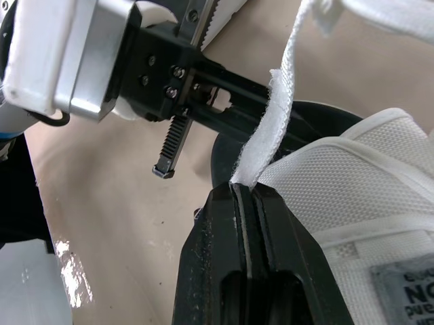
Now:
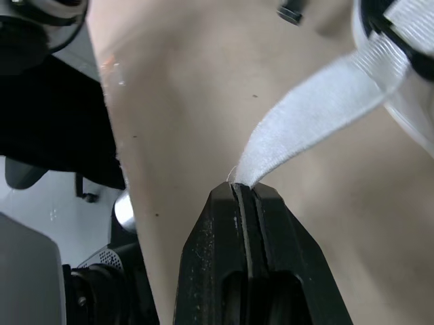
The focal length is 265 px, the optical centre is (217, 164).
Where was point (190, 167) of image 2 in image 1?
[117, 288]
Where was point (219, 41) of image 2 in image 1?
[132, 165]
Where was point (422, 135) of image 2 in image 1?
hidden
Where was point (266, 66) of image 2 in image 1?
[168, 194]
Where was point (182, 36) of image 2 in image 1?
[103, 156]
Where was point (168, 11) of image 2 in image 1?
[91, 130]
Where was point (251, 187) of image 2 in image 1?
on the gripper
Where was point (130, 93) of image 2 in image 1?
[65, 209]
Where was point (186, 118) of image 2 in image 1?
[111, 239]
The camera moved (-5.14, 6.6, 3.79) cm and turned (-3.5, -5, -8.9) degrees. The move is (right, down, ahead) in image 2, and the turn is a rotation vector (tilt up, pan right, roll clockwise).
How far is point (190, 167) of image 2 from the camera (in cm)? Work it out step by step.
Same point in image 1: (117, 288)
Lens distortion: small
Corrected for the turn = (117, 288) rotated by (3.5, 5, 8.9) degrees = (129, 251)
Shift in y = 251 - 167 = 84 px
Pixels from centre = 251 - 164 = 87 px
Depth = (focal length · move down - pixels from centre · move ahead) / shift = (265 · 6.6 - 87 · 3.79) / 84 = (1749 - 329.73) / 84 = 1419.27 / 84 = 16.9 cm
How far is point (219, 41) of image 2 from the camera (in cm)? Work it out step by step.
Same point in image 1: (132, 165)
Lens distortion: small
Corrected for the turn = (132, 165) rotated by (3.5, 5, 8.9) degrees = (159, 138)
Shift in y = 138 - 41 = 97 px
Pixels from centre = 138 - 164 = -26 px
Depth = (focal length · move down - pixels from centre · move ahead) / shift = (265 · 6.6 - (-26) · 3.79) / 97 = (1749 - (-98.54)) / 97 = 1847.54 / 97 = 19.0 cm
